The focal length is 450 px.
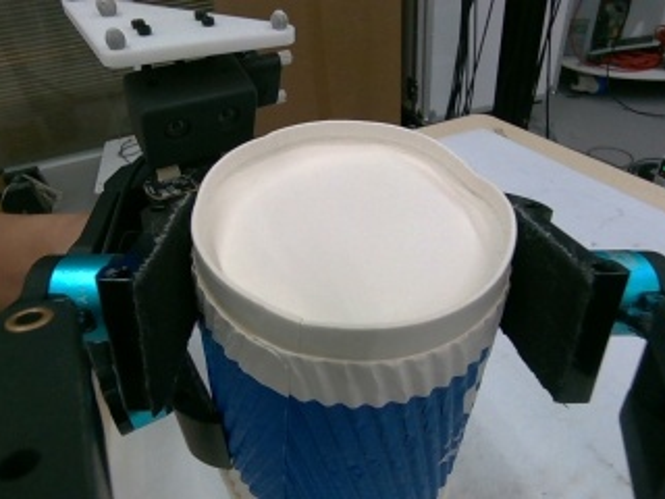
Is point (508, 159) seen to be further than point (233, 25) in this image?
Yes

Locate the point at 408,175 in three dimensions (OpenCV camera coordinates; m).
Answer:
(0.016, -0.016, 0.098)

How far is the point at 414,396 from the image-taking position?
7.8 centimetres

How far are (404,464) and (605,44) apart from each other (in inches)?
124.62

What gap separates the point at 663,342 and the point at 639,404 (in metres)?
0.013

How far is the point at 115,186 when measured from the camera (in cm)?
16.1

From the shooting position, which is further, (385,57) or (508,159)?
(385,57)

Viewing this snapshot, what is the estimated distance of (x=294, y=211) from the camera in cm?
8.9

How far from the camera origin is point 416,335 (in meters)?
0.072

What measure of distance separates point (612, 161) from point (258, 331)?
2.207m

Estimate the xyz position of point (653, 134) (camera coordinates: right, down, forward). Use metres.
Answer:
(1.426, -0.514, 2.088)

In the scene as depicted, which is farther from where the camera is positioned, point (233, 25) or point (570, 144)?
point (570, 144)

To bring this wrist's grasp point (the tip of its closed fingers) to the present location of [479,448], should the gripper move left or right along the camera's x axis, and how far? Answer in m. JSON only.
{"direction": "right", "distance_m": 0.081}

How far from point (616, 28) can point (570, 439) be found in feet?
9.996

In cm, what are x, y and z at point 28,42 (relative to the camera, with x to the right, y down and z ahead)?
(-117.3, -79.8, 165.7)

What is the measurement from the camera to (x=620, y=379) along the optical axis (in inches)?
11.53

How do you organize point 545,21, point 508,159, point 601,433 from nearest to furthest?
point 601,433 → point 508,159 → point 545,21

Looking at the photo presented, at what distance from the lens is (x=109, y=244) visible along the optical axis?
0.142 metres

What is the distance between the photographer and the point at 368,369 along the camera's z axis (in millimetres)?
73

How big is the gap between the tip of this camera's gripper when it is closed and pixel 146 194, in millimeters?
89

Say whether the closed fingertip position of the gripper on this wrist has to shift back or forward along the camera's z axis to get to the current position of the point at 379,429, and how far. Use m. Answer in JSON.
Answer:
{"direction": "back", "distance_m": 0.032}

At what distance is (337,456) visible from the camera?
0.275 ft

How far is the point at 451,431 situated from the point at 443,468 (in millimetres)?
12

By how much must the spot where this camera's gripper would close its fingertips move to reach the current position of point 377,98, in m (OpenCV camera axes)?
(0.187, -0.654, 1.841)

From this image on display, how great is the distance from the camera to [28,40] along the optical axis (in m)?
1.656

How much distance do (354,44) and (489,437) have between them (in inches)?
70.63

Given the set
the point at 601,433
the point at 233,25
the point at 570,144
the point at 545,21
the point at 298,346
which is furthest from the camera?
the point at 570,144
